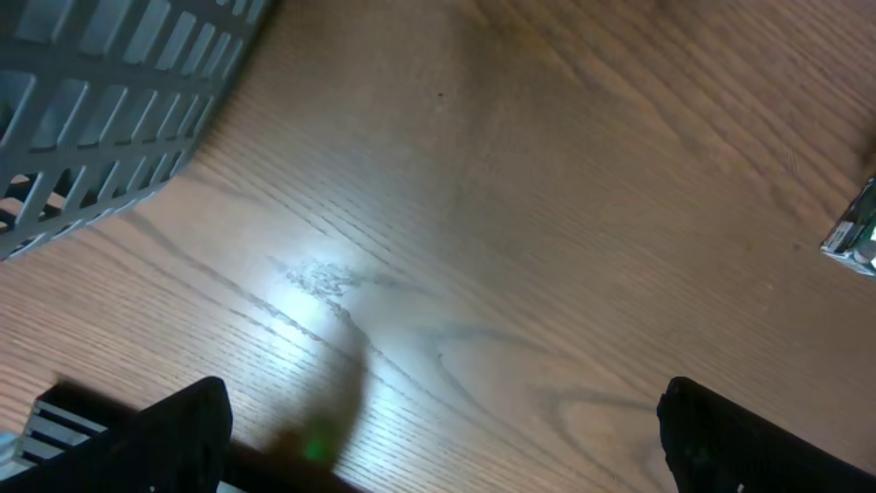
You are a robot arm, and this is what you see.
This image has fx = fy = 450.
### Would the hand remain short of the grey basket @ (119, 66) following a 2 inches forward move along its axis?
Yes

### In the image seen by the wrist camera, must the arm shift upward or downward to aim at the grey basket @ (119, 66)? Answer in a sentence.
In the wrist camera frame, the gripper points at the grey basket @ (119, 66) by going up.

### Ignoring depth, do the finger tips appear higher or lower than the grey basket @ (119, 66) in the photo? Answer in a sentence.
In the photo, the finger tips appear lower than the grey basket @ (119, 66).

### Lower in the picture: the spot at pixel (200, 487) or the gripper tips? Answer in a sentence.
The spot at pixel (200, 487) is lower in the picture.

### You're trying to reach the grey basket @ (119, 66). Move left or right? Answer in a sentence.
To grasp the grey basket @ (119, 66), the jaws have to slide left.

